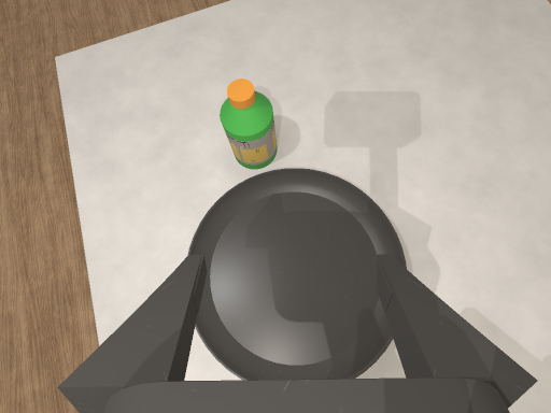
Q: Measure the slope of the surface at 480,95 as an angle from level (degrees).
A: approximately 0 degrees
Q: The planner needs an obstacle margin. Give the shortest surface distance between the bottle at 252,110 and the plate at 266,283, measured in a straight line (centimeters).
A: approximately 2.3 cm
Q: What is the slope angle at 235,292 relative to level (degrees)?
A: approximately 0 degrees
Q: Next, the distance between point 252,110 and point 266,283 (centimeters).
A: approximately 21.0 cm
